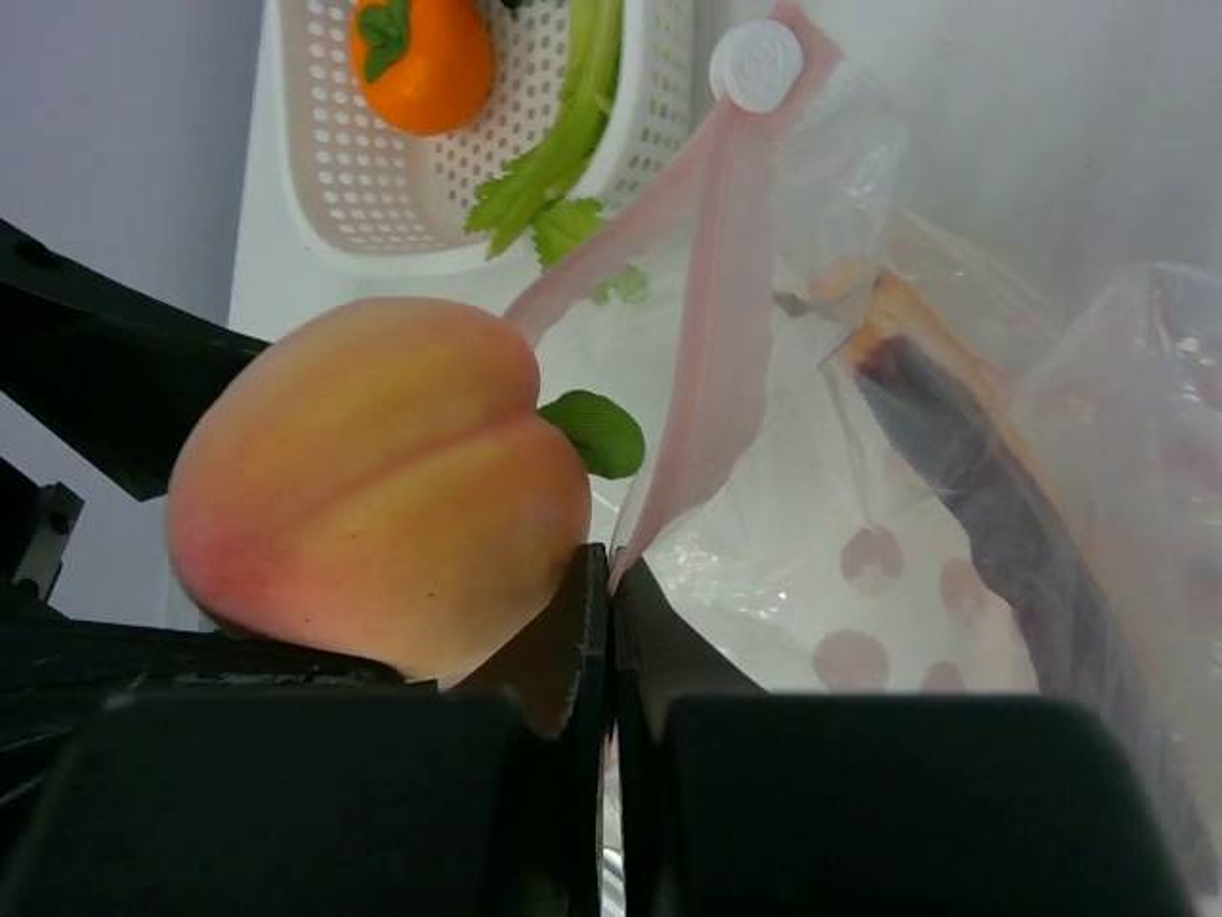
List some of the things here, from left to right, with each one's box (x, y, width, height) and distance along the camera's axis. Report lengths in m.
orange persimmon: [168, 298, 422, 380], 0.128 m
white plastic basket: [269, 0, 424, 277], 0.440 m
orange persimmon: [351, 0, 145, 136], 0.383 m
green celery stalk: [466, 0, 156, 258], 0.341 m

